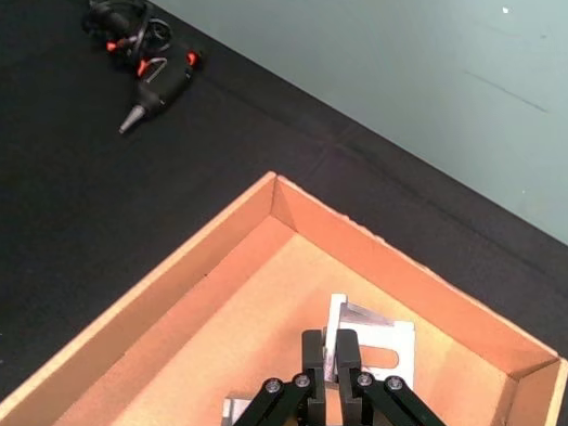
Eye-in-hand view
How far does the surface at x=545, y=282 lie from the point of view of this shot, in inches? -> 11.9
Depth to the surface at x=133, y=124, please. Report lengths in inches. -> 13.1
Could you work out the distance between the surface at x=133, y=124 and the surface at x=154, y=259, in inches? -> 4.8
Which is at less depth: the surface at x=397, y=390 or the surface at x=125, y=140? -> surface at x=397, y=390
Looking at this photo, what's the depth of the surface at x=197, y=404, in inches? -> 8.7
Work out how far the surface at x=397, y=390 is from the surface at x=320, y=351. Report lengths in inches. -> 1.2
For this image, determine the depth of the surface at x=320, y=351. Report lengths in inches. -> 5.9
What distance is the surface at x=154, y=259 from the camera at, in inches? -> 10.7
